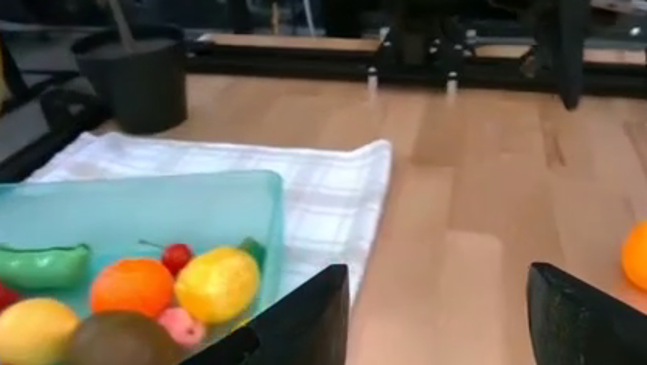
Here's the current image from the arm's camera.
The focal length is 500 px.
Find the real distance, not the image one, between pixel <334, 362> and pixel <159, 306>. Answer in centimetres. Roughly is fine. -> I'd say 28 cm.
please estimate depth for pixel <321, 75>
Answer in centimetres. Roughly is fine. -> 72 cm.
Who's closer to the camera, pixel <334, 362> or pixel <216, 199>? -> Pixel <334, 362> is nearer.
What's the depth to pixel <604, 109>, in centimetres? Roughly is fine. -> Somewhere near 59 cm.
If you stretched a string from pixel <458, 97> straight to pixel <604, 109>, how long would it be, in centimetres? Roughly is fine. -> ~18 cm
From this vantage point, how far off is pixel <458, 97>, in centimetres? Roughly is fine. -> It's roughly 64 cm from the lens.
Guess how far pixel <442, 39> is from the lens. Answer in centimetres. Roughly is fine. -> It's roughly 68 cm from the lens.
